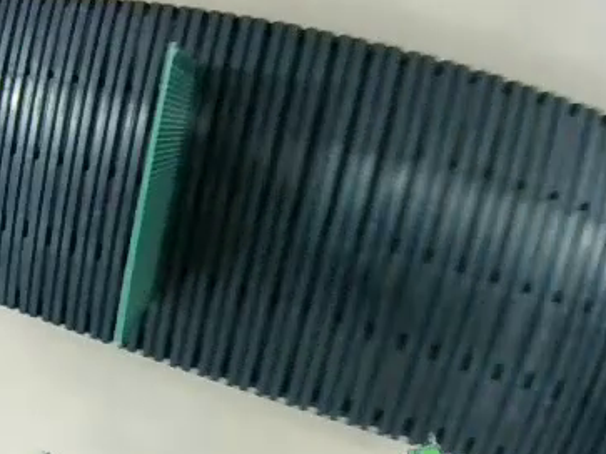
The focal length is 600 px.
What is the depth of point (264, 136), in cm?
27.4
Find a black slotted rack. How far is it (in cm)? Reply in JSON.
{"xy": [421, 247], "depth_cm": 26.3}
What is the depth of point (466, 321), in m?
0.263
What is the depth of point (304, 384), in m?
0.295
